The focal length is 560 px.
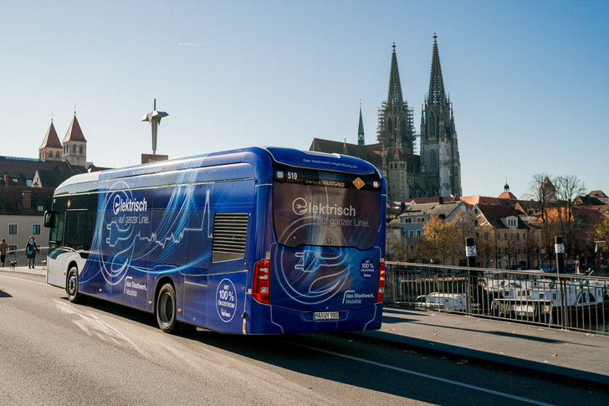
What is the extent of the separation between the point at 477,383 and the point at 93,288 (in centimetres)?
1002

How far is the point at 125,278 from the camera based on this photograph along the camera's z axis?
12.5 metres

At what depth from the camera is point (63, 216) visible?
16375mm

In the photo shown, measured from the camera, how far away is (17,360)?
806 cm

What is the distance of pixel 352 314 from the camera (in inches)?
366

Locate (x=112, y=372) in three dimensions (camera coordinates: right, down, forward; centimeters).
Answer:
(-257, 227, 746)

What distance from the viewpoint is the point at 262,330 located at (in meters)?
8.45

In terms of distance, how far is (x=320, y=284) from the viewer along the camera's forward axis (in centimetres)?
898

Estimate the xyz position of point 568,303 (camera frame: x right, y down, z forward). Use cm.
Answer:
(570, 217, 1205)

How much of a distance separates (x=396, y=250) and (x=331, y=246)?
67.9 meters

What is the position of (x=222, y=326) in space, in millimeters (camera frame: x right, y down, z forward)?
(-1320, 2004, 9039)

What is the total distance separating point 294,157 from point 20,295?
12118 mm

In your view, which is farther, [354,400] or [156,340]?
[156,340]

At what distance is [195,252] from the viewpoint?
9.94 meters

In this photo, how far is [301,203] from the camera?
8828mm

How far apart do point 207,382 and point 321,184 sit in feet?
11.7

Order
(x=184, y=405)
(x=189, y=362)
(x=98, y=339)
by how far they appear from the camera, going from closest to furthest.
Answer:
(x=184, y=405) < (x=189, y=362) < (x=98, y=339)

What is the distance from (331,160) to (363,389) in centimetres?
384

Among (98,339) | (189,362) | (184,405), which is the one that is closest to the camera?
(184,405)

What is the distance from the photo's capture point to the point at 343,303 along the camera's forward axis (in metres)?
9.23

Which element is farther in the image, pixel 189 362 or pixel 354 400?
pixel 189 362

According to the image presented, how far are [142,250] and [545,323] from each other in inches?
349
